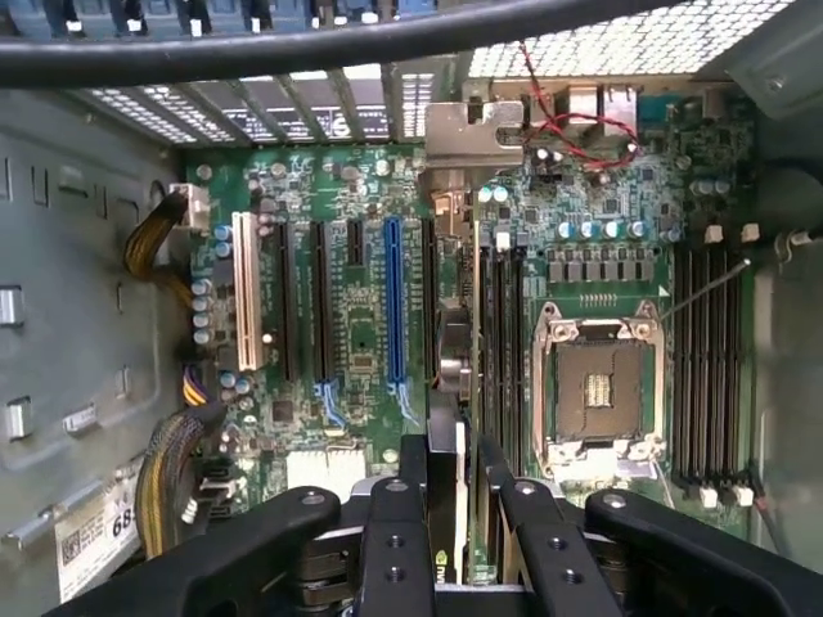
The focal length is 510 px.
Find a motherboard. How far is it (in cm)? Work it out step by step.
Position in the image: (336, 286)
Edges: (193, 306), (750, 317)
Apparent size = √((750 − 193)² + (317 − 306)²) = 557 px
Actual size ≈ 31.6 cm
Distance = focal length × actual size ÷ apparent size = 510 × 31.6 ÷ 557 = 28.9 cm
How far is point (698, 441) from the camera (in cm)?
29.0
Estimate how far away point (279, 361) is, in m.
0.28
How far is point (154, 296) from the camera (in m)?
0.26
